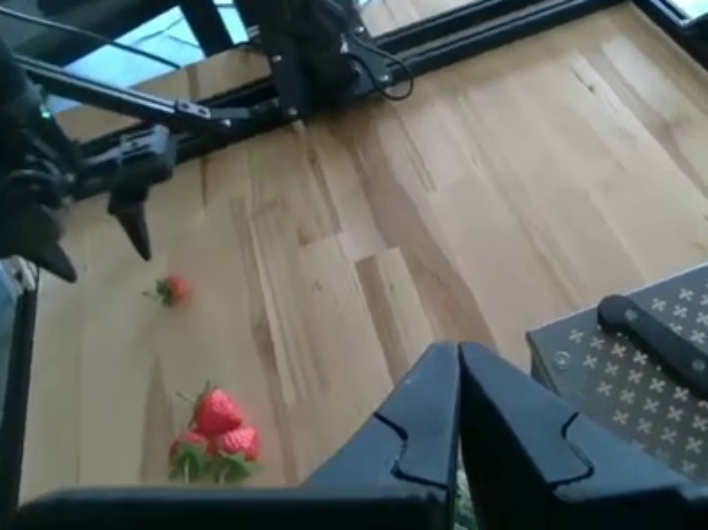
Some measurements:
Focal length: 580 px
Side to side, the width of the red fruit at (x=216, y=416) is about 3.8 centimetres.
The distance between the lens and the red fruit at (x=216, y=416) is 44.0 centimetres.
